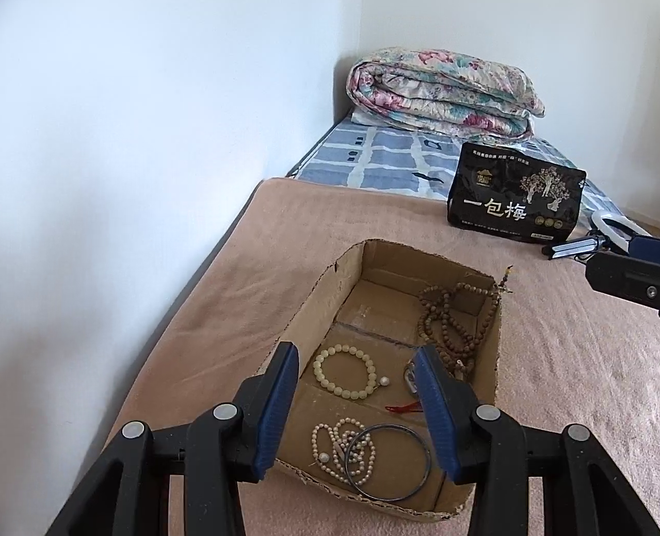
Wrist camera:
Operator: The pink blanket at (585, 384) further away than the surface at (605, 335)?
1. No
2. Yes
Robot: 1. No
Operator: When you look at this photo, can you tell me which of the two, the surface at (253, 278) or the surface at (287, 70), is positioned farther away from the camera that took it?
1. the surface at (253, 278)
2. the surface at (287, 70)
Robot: 2. the surface at (287, 70)
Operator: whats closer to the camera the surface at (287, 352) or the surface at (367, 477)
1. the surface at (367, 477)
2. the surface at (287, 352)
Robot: 2. the surface at (287, 352)
